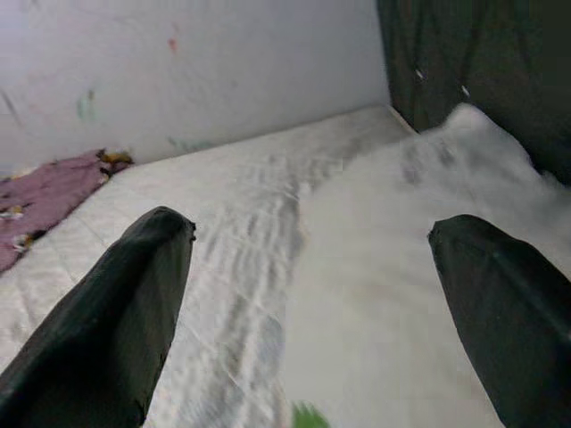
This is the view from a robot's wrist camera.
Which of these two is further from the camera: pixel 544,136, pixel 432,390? Pixel 544,136
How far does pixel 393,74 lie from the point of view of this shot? About 43.7 in
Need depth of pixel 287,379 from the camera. About 12.1 in
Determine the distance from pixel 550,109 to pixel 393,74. About 31.5 in
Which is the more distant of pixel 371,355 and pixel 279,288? Pixel 279,288
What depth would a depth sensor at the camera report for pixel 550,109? About 14.7 in
